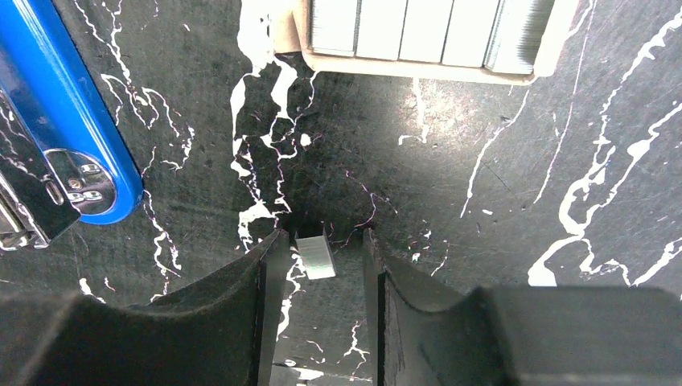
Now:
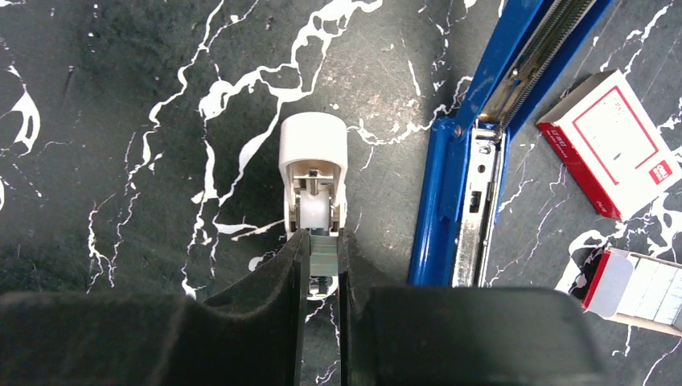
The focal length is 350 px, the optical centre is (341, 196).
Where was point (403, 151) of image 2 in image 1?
out of view
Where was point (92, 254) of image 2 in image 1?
out of view
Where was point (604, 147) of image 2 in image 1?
out of view
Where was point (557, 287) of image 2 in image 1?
[242, 28]
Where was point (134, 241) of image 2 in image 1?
out of view
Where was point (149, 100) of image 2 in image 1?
out of view
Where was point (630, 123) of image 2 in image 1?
out of view
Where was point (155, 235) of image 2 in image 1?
out of view
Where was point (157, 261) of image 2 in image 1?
out of view
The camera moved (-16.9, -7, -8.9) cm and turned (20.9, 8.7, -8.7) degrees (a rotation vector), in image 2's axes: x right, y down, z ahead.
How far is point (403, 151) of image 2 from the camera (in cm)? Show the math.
Match in image 1: out of view, so can't triangulate
Estimated depth ≈ 17.9 cm
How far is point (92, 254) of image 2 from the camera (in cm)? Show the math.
Match in image 1: out of view, so can't triangulate
Estimated depth ≈ 17.8 cm
